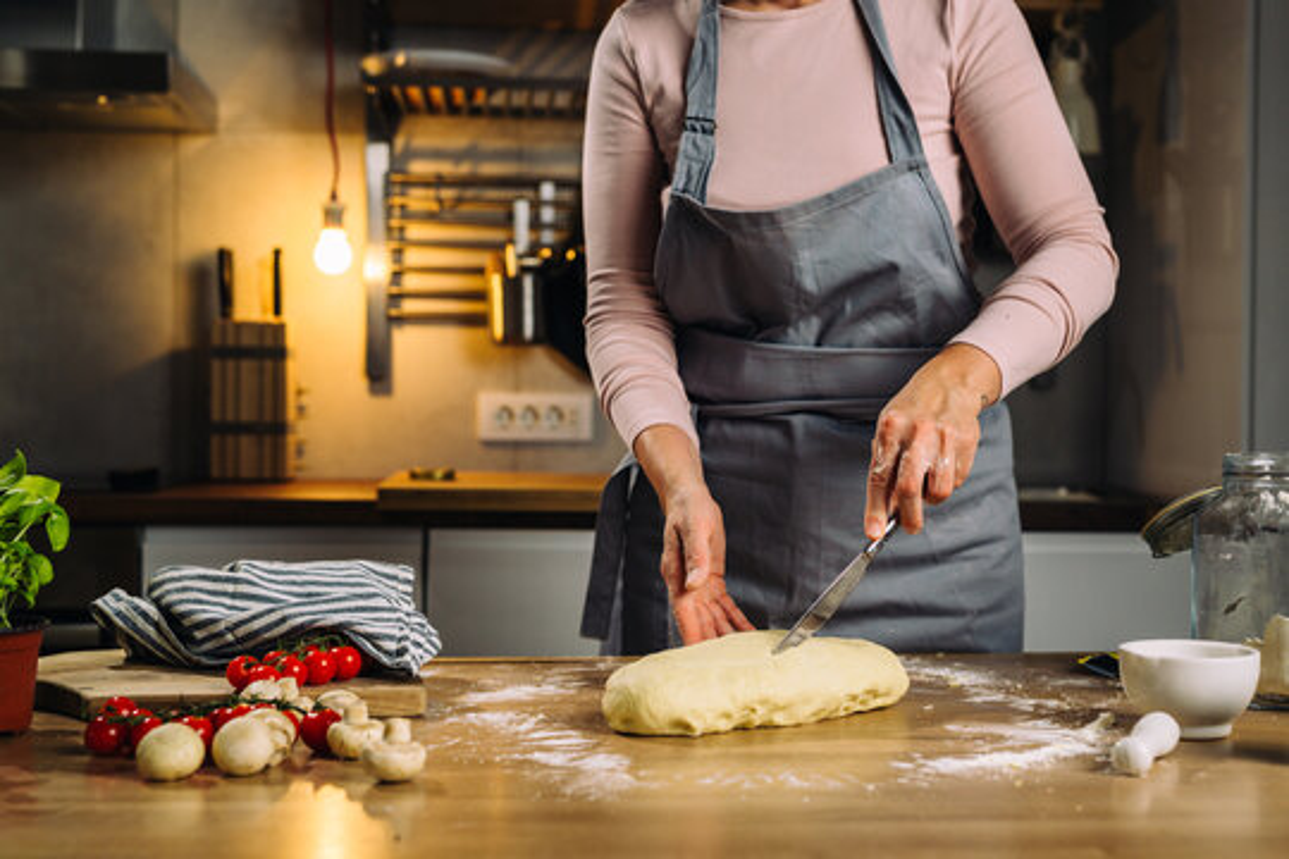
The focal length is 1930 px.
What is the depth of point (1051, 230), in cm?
187.7
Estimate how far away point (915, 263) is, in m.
1.956
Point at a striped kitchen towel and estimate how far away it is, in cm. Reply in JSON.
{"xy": [270, 612], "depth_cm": 167.0}
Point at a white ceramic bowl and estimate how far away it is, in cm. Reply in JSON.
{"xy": [1189, 681], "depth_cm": 149.0}
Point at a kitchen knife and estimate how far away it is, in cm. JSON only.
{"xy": [836, 592], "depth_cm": 165.9}
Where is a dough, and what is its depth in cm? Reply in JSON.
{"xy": [750, 686], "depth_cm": 152.9}
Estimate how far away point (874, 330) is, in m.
1.975
